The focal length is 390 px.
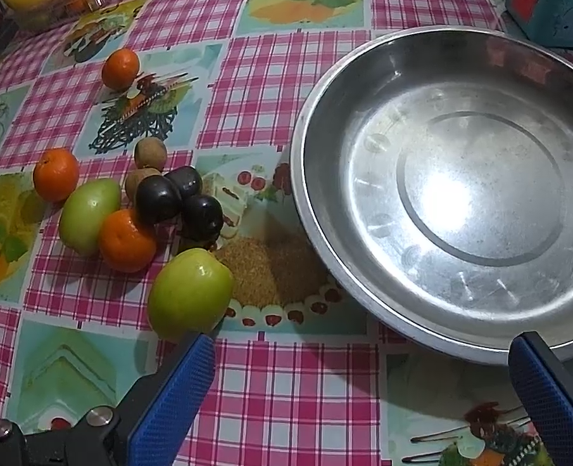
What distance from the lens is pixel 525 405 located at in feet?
0.27

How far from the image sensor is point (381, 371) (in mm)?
182

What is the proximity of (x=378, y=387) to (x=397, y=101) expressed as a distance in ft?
0.61

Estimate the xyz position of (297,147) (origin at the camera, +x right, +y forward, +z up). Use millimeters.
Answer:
(5, 210, 47)

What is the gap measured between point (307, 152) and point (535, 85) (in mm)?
182

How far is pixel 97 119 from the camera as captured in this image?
0.30 meters

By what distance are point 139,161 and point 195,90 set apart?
84 millimetres

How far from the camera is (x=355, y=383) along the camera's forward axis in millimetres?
182

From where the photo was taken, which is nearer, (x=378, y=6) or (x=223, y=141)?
(x=223, y=141)

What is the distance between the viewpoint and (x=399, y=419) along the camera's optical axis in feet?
0.55

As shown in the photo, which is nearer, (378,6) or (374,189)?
(374,189)

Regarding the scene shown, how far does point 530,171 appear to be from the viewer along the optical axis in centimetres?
21.5

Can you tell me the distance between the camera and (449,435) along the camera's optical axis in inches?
6.17

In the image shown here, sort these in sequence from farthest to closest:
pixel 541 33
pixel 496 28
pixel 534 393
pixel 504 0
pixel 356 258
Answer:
pixel 504 0 > pixel 496 28 > pixel 541 33 > pixel 356 258 > pixel 534 393

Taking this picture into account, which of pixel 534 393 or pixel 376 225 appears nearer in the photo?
pixel 534 393

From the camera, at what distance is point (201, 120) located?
0.906ft

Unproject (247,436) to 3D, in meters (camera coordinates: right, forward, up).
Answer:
(-0.023, 0.176, -0.101)

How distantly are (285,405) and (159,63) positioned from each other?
11.78 inches

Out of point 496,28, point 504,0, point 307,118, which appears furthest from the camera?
point 504,0

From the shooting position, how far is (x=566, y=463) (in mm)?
57

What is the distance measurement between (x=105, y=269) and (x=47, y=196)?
0.263 ft

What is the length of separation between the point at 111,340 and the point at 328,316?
13.3cm

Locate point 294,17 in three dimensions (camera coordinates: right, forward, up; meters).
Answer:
(0.000, 0.314, 0.194)
